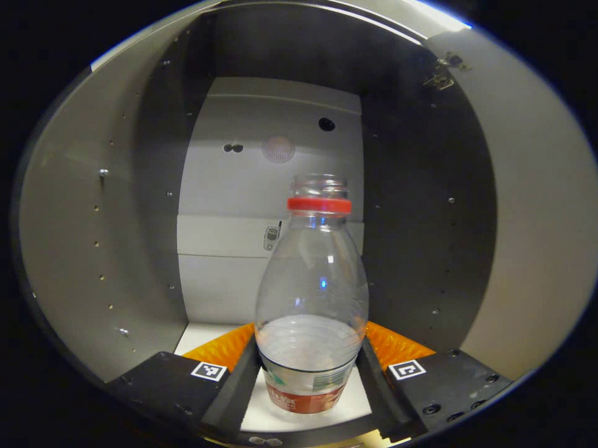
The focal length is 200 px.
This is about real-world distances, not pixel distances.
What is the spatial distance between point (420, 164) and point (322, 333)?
0.933ft

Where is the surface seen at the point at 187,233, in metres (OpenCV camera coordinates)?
(-0.196, 0.018, 0.310)

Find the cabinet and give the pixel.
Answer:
[96, 218]

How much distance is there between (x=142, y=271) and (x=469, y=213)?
0.387 meters

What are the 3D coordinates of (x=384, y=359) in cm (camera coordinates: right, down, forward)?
(4.3, 7.9, 7.2)

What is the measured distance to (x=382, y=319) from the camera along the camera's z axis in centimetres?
30.5

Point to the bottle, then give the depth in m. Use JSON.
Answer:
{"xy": [311, 298], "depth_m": 0.080}

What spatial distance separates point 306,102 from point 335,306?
442 mm

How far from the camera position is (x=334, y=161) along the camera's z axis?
377mm

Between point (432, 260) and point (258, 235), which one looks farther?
point (258, 235)

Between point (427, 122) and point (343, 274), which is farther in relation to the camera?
point (427, 122)

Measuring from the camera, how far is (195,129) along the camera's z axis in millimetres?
311

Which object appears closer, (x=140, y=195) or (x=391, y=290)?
(x=140, y=195)

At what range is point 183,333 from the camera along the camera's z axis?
0.271 m

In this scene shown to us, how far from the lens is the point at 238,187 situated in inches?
13.21

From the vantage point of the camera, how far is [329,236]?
88mm

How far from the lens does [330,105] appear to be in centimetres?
37.2

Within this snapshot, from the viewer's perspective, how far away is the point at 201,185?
0.320 metres

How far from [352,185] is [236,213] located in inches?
9.21
